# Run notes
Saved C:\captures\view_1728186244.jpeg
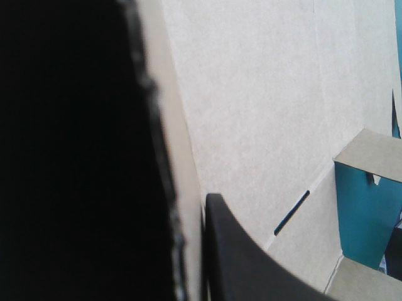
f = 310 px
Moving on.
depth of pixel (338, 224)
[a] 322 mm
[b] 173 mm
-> a
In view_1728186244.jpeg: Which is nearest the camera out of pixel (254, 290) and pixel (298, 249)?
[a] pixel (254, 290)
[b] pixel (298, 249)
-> a
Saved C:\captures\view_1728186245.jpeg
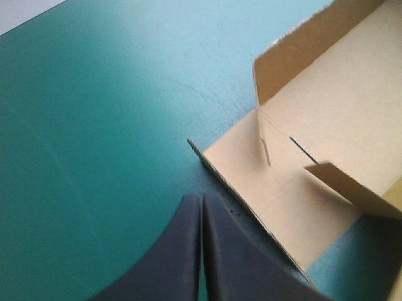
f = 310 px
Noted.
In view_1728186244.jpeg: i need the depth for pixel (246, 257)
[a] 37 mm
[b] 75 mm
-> b
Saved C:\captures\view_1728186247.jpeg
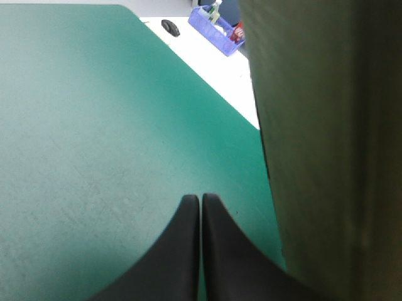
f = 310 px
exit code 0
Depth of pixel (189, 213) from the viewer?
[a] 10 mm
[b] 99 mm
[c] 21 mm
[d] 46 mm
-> b
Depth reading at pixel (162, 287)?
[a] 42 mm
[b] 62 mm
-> b
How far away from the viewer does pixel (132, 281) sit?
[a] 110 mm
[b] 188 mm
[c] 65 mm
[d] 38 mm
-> c
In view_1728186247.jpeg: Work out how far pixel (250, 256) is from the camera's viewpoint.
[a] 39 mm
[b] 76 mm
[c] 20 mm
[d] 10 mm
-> b
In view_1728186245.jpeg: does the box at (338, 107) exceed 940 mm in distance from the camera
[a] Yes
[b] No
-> b
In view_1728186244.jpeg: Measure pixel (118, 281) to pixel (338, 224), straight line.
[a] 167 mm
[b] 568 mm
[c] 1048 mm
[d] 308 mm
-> d
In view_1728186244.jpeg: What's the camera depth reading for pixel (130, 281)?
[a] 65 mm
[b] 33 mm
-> a
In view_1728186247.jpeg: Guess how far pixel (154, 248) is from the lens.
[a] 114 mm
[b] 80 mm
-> b
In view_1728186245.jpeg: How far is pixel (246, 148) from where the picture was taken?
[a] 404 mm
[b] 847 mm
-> a
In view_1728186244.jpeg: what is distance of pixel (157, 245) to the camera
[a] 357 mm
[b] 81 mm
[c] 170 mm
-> b
